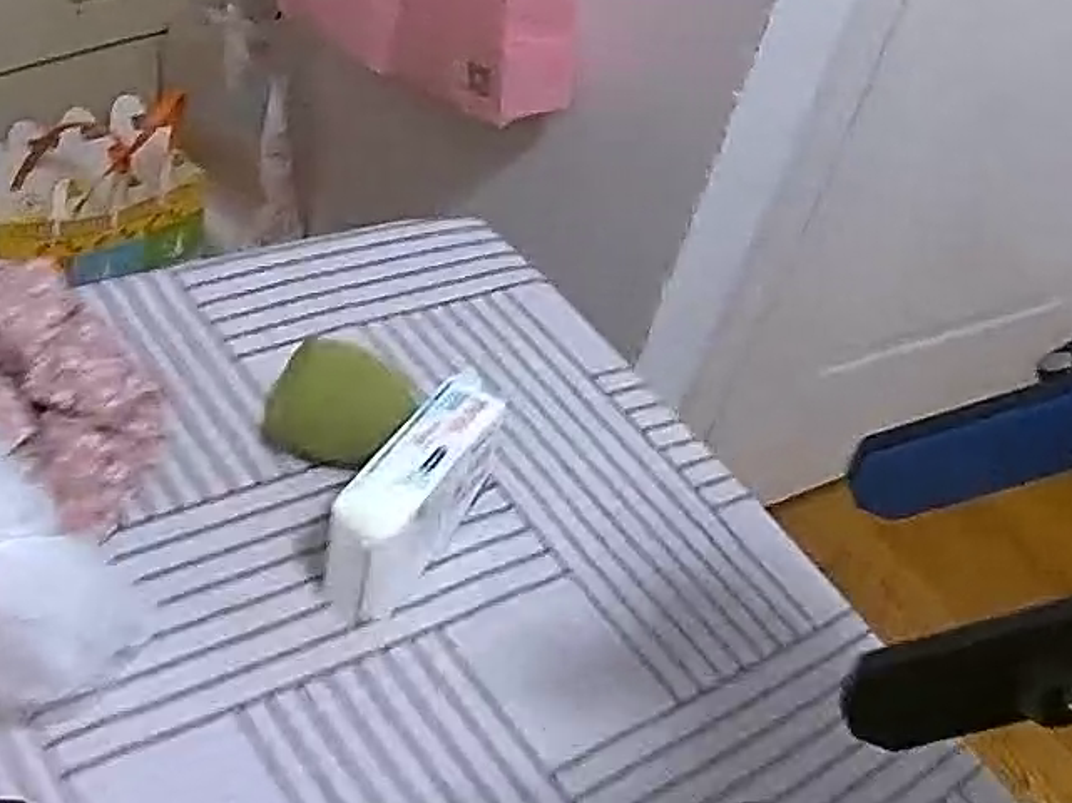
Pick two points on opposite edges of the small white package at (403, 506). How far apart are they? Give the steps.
Real span ≈ 8.5 cm
Endpoints: (328, 595), (498, 397)
Span in the image = √((498 - 328)² + (595 - 397)²) = 261 px
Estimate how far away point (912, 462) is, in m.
0.225
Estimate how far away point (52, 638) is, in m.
0.314
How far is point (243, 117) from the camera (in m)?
1.263
